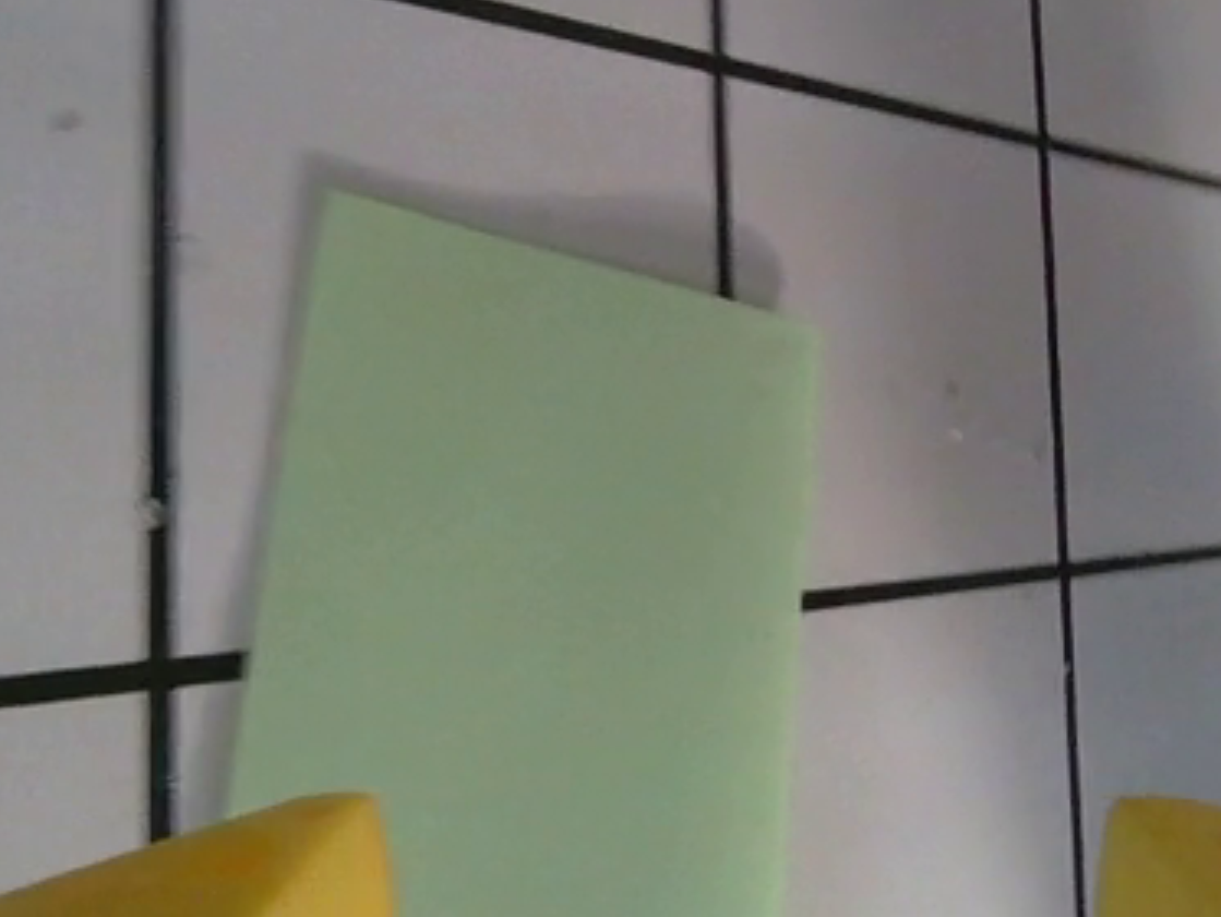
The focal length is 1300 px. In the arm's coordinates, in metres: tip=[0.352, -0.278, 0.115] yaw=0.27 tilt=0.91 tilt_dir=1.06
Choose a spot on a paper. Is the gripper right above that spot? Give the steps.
Paper: at (531, 643)
Going straight down, the gripper lands at: (198, 721)
Error right in the picture ~ 0.052 m
Error up in the picture ~ 0.008 m
Picture right, in the arm's axes = (cos(yaw), sin(yaw)) = (cos(0.27), sin(0.27)) = (0.964, 0.267)
Picture up, in the arm's axes = (-sin(yaw), cos(yaw)) = (-0.267, 0.964)
Move = error right * picture right + error up * picture up = 0.052 * (0.964, 0.267) + 0.008 * (-0.267, 0.964) = (0.048, 0.022) m
New position = tip + move = (0.352, -0.278) + (0.048, 0.022) = (0.400, -0.256) m
Distance to move = sqrt(0.048**2 + 0.022**2) = 0.053 m
Lined up (within 0.02 m)? 0.053 >= 0.02, so no
